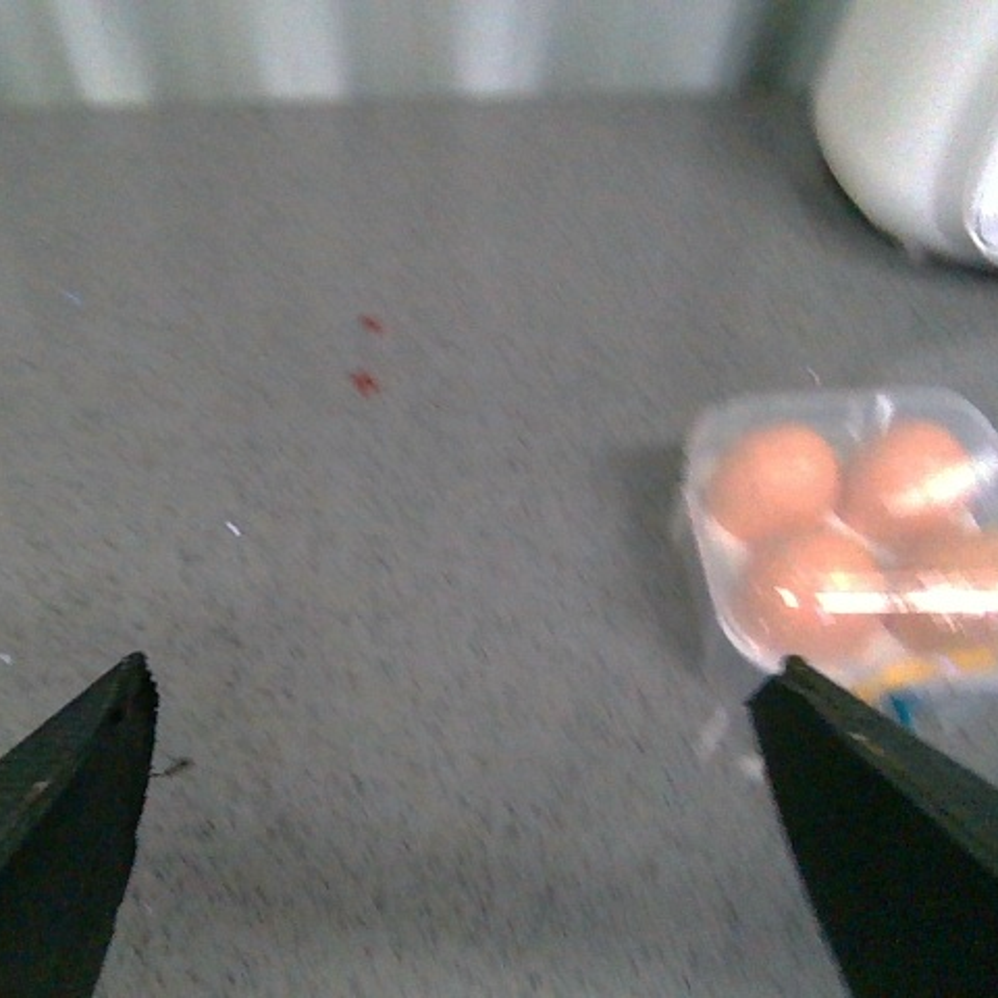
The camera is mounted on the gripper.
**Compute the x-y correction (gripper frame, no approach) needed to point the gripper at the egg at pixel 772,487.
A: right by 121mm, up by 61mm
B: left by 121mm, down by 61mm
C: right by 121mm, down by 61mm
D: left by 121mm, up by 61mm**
C

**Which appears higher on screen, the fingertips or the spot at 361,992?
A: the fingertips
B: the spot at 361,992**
A

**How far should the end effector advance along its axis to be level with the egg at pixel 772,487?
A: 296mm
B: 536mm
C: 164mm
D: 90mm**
C

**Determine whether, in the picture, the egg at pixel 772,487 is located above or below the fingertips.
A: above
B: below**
A

